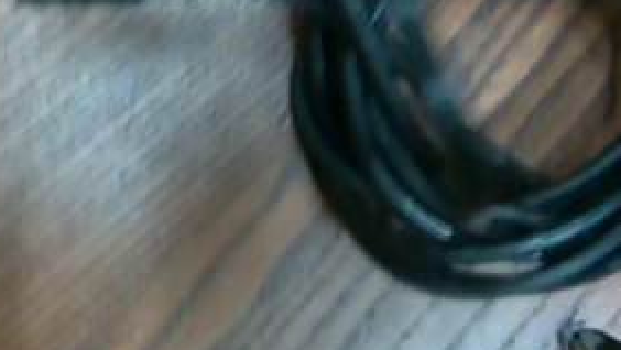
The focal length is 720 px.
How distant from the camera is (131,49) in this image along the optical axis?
16.1 centimetres

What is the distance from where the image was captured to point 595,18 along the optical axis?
6.90 inches

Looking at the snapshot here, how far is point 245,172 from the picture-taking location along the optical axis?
16.7 centimetres

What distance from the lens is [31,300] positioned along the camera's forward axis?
16.2cm

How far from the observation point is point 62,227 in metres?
0.16

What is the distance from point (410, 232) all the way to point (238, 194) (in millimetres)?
40

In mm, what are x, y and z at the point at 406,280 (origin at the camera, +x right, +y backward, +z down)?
(21, -170, 24)

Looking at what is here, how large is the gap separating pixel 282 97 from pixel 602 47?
7.6cm

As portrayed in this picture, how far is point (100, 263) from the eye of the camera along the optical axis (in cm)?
16.3

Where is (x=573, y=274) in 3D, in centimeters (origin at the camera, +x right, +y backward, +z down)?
(5.3, -15.7, 2.0)

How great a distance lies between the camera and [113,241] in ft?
0.54

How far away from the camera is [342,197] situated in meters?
0.16

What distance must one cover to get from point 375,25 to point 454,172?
0.118ft

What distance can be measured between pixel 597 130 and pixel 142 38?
0.358ft

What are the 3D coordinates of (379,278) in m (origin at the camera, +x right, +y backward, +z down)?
(0.015, -0.172, 0.024)

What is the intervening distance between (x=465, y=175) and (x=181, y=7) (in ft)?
0.24

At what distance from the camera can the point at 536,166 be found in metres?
0.18

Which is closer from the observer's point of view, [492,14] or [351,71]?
[351,71]

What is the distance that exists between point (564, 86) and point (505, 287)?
0.05m
